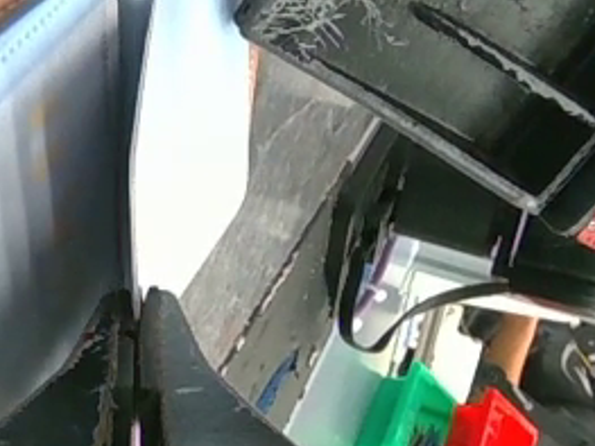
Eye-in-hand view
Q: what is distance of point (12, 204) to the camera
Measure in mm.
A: 120 mm or so.
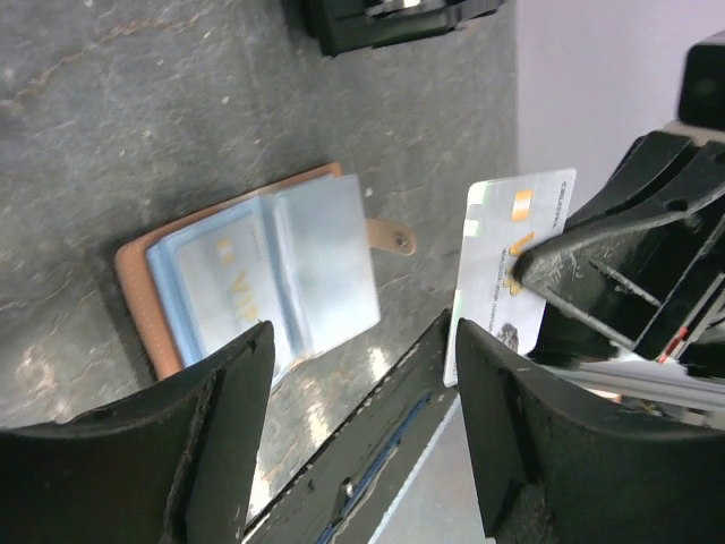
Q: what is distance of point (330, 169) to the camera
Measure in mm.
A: 279 mm or so.
